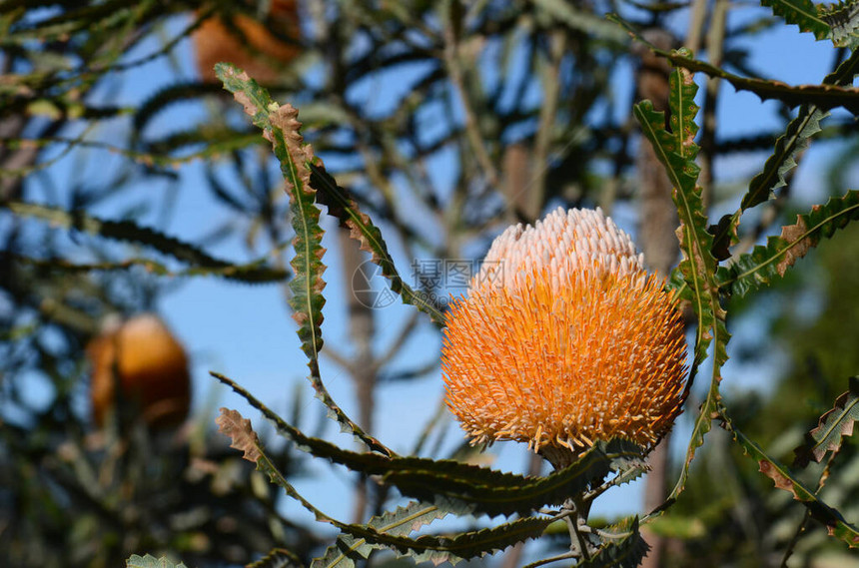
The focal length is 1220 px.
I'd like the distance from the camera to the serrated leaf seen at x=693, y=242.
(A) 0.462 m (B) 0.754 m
A

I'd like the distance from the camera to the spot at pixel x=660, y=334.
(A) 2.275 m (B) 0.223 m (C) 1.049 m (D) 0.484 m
D

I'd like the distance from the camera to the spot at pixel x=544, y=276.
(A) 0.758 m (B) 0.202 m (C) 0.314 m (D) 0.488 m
D

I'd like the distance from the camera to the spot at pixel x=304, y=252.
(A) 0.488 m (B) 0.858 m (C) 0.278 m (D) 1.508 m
A

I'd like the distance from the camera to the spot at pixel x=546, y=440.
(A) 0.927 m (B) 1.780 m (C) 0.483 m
C

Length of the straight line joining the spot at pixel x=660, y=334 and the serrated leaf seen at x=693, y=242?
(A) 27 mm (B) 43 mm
B

